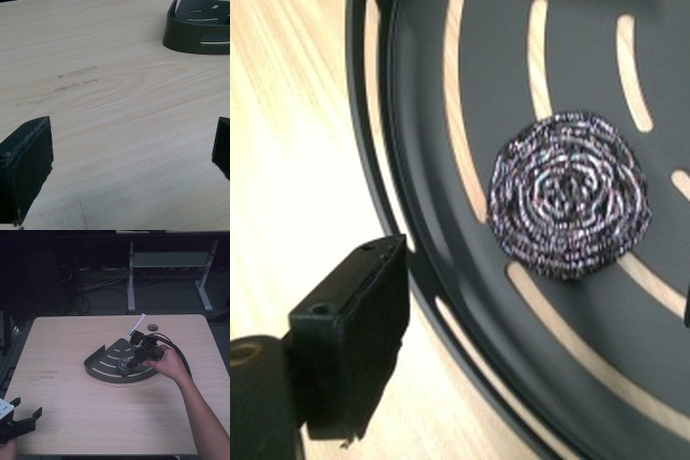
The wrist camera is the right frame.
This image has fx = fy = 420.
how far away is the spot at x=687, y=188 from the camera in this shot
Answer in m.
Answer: 0.164
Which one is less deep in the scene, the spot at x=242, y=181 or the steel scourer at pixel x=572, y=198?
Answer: steel scourer at pixel x=572, y=198
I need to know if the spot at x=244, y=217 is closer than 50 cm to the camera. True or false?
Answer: True
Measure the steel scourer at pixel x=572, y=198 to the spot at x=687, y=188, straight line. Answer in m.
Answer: 0.063
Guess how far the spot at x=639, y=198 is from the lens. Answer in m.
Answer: 0.134
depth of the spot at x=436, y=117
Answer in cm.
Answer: 19.2
